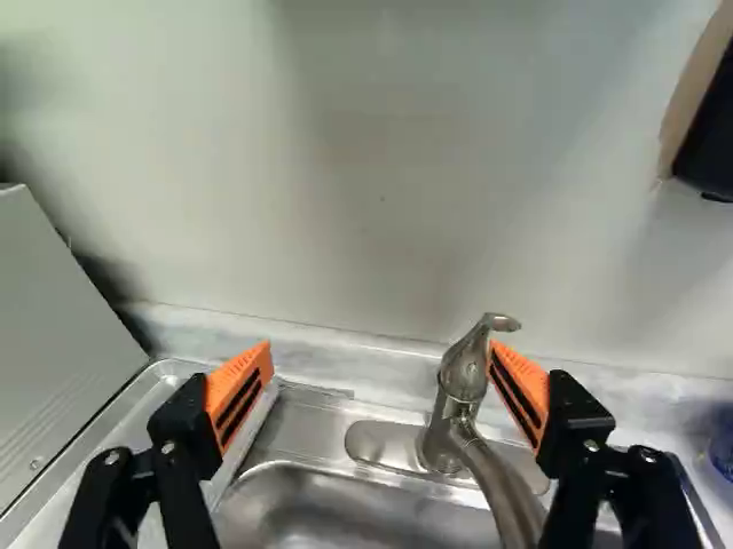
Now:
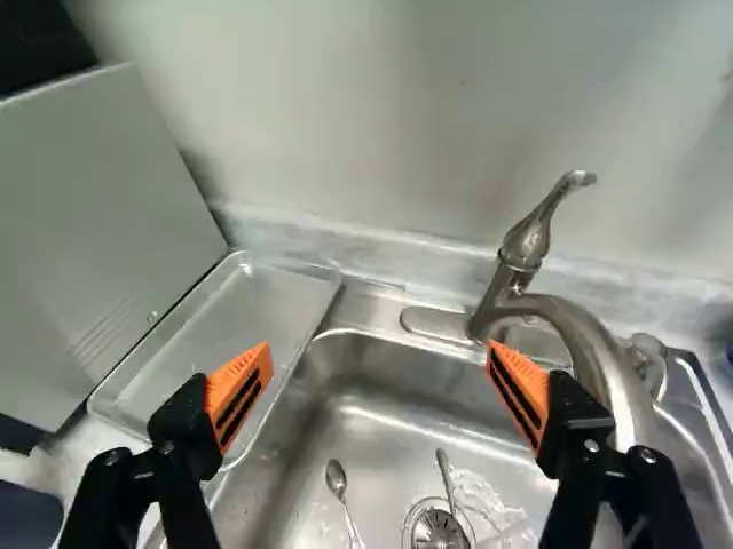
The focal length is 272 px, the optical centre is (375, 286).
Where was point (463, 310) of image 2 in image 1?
[418, 420]
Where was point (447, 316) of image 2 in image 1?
[399, 432]
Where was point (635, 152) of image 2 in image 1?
[568, 259]
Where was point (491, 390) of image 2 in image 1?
[458, 527]
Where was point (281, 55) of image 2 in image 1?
[191, 172]
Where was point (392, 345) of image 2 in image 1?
[336, 478]
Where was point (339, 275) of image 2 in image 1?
[276, 384]
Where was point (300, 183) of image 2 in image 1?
[229, 287]
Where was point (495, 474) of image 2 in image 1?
out of view
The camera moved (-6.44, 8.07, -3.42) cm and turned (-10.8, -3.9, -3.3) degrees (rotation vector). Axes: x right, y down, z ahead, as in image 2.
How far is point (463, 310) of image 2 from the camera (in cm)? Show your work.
Same point in image 1: (418, 420)
Lens distortion: small
With the camera's turn undone = (418, 420) rotated by (10.8, 3.9, 3.3) degrees = (428, 365)
Disparity in y = 365 - 310 = 55 px
Pixels from centre = 365 - 286 = 79 px
Depth = (focal length × move down - pixels from centre × move ahead) / disparity = (272 × 8.07 - 79 × (-3.42)) / 55 = (2195.04 - (-270.18)) / 55 = 2465.22 / 55 = 44.8 cm
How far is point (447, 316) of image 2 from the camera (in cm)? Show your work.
Same point in image 1: (399, 432)
Lens distortion: small
With the camera's turn undone = (399, 432) rotated by (10.8, 3.9, 3.3) degrees = (409, 374)
Disparity in y = 374 - 316 = 58 px
Pixels from centre = 374 - 286 = 88 px
Depth = (focal length × move down - pixels from centre × move ahead) / disparity = (272 × 8.07 - 88 × (-3.42)) / 58 = (2195.04 - (-300.96)) / 58 = 2496 / 58 = 43.0 cm
